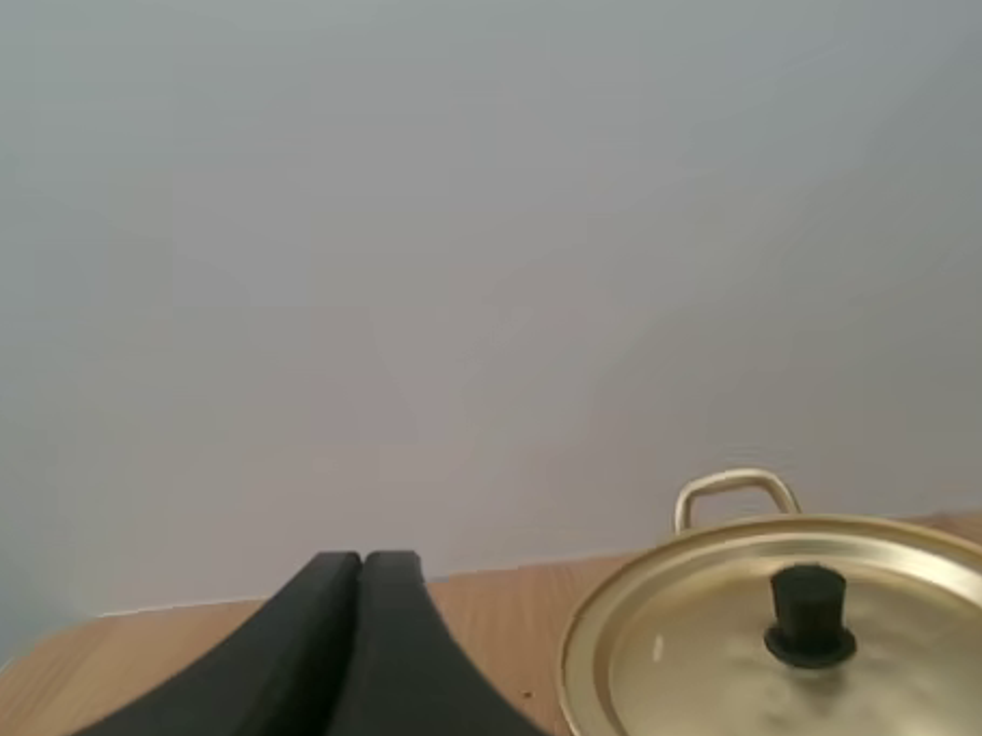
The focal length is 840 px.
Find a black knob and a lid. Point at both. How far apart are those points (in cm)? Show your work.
Black knob: at (810, 637), depth ≈ 26.8 cm
Lid: at (825, 691), depth ≈ 25.7 cm
Gap across the image ≈ 1.4 cm
Depth gap = 26.8 − 25.7 = 1.1 cm
Straight-line distance = √(gap across the image² + depth gap²) = √(1.4² + 1.1²) = 1.8 cm
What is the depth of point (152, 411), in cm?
49.2
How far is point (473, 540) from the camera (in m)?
0.510
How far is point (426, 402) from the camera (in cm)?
47.9
